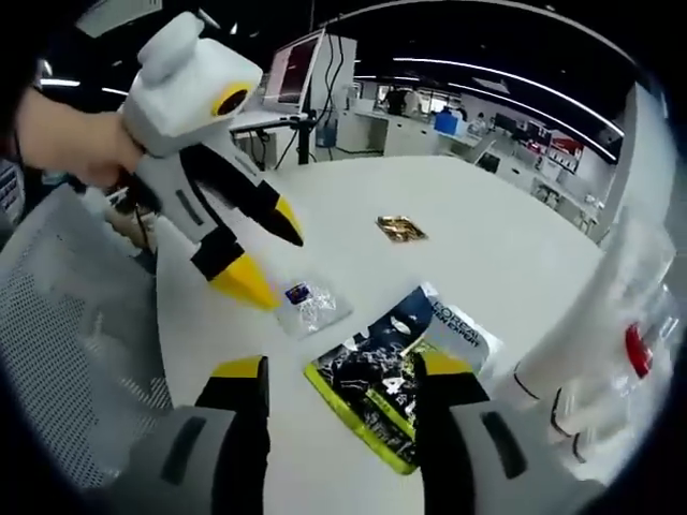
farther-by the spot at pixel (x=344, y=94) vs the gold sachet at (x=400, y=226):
292.5 centimetres
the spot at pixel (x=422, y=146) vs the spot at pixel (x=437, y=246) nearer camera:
The spot at pixel (x=437, y=246)
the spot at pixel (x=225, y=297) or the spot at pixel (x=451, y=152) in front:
The spot at pixel (x=225, y=297)
